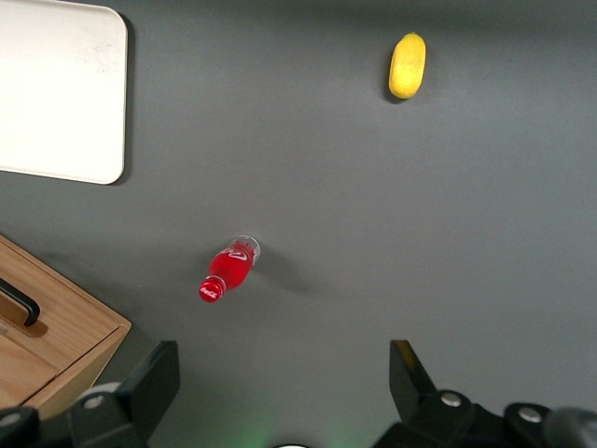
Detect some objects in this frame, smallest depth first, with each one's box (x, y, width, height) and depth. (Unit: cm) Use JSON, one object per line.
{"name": "red soda bottle", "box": [199, 235, 61, 67], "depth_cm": 47.9}
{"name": "wooden drawer box", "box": [0, 235, 131, 183], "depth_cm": 48.0}
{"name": "yellow corn cob", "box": [389, 33, 37, 66], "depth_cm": 49.4}
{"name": "white tray", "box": [0, 0, 127, 184], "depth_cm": 56.5}

